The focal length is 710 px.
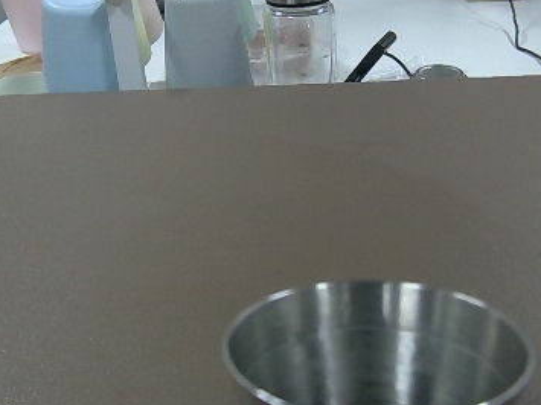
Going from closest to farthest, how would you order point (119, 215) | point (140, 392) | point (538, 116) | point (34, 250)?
point (140, 392), point (34, 250), point (119, 215), point (538, 116)

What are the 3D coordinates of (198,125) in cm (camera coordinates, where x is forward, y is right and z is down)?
(48.1, -4.8, -5.2)

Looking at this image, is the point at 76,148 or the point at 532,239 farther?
the point at 76,148

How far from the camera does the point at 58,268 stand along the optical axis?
347 millimetres

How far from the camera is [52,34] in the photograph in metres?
0.567

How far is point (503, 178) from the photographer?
0.392 meters

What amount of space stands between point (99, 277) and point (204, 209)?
73 mm

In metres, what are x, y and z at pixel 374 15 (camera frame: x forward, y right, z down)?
(1.049, 0.155, -0.279)

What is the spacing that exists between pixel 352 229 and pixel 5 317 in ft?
0.549

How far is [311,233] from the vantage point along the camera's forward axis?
14.10 inches

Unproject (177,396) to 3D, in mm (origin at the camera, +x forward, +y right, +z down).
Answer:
(269, -35, 73)

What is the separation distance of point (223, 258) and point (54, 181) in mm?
137

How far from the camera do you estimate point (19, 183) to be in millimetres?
426

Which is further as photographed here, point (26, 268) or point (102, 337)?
point (26, 268)

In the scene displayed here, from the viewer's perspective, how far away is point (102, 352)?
29.3cm

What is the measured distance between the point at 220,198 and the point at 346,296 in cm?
17.1

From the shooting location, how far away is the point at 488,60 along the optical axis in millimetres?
856

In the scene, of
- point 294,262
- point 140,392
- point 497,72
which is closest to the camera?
point 140,392

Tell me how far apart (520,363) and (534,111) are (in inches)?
11.50

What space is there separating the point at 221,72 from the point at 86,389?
0.343 m

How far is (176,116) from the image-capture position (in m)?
0.496

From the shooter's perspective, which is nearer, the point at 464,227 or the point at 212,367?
the point at 212,367

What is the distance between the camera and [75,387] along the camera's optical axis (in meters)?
0.277
